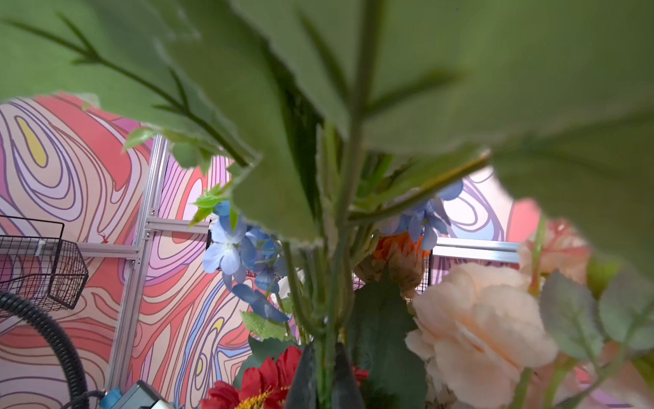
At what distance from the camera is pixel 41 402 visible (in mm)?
565

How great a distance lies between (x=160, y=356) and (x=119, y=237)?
32.9 centimetres

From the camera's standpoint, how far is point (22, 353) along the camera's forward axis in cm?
54.0

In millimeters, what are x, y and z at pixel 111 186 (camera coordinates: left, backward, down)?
(596, -697, -47)

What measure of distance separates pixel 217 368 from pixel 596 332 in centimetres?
70.4

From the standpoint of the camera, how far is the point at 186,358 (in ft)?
2.106

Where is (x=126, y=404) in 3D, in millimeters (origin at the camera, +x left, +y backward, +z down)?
(152, -188, 143)

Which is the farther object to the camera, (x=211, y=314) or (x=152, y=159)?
(x=152, y=159)

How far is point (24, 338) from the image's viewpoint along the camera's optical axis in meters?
0.542

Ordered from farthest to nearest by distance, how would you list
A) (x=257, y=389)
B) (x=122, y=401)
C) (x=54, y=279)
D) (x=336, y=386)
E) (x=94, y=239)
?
(x=94, y=239) → (x=54, y=279) → (x=122, y=401) → (x=257, y=389) → (x=336, y=386)

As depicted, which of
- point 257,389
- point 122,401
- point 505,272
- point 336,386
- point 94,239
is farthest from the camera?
point 94,239

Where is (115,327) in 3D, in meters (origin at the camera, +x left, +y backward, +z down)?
(0.598, -0.703, 0.325)

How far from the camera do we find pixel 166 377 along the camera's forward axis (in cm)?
65.1

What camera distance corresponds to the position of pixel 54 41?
61mm

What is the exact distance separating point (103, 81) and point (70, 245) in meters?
0.774

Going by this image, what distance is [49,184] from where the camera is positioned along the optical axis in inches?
22.95

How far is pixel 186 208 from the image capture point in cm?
74.9

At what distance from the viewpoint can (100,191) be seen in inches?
26.45

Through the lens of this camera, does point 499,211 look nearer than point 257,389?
No

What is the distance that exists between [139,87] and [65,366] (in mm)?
228

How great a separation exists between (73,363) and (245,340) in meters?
0.451

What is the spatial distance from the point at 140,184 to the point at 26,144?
24.3cm
